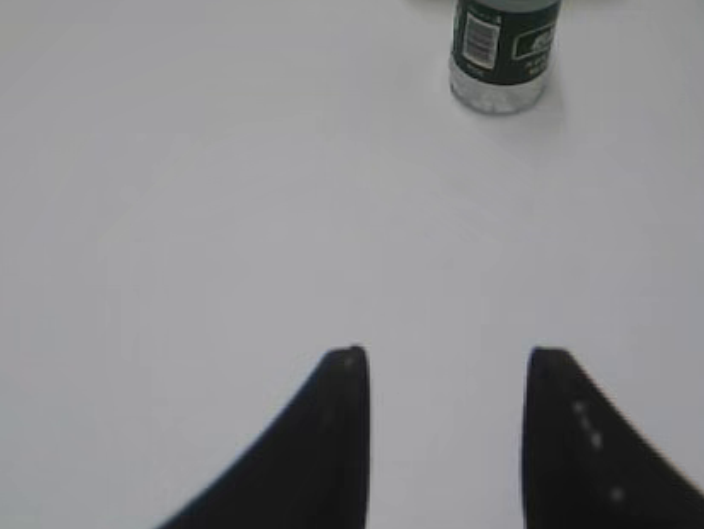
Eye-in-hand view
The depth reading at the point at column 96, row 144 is 46.9 centimetres.
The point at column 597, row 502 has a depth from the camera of 8.0 centimetres.
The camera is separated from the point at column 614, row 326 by 39.3 centimetres.
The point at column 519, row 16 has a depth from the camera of 42.1 centimetres.
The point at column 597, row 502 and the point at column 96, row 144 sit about 43.1 centimetres from each other.
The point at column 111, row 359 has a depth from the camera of 39.0 centimetres.
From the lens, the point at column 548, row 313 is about 39.8 centimetres away.
